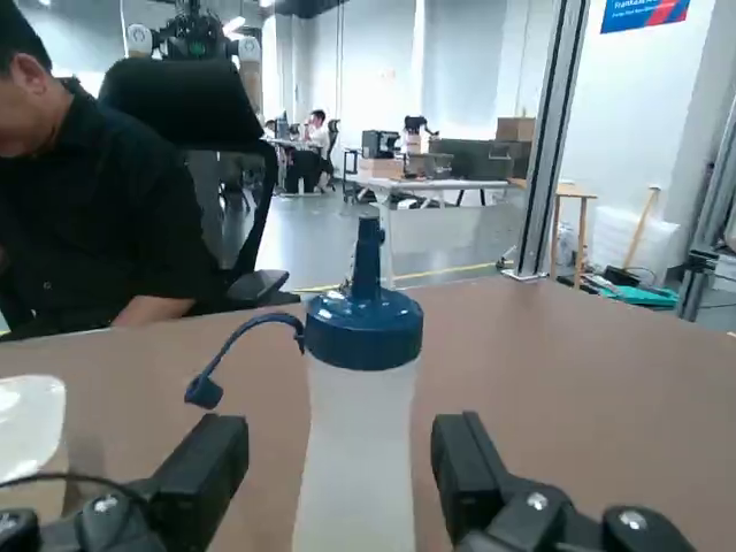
### Seen from the camera, which is farther off, the surface at <386, 22> or the seated person @ <105, 207>?
[A] the surface at <386, 22>
[B] the seated person @ <105, 207>
A

### Seen from the camera, which is farther off, the surface at <522, 86> or the surface at <294, 407>?
[A] the surface at <522, 86>
[B] the surface at <294, 407>
A

### Seen from the camera, which is farther off, the surface at <662, 38> or the surface at <183, 376>?
[A] the surface at <662, 38>
[B] the surface at <183, 376>
A

### Seen from the camera, which is farther off, the surface at <710, 199> or the surface at <178, 396>?
[A] the surface at <178, 396>
[B] the surface at <710, 199>
B

### Kindly provide the distance between the seated person @ <105, 207> and the surface at <183, 376>.
[A] 17 inches
[B] 33 inches
A

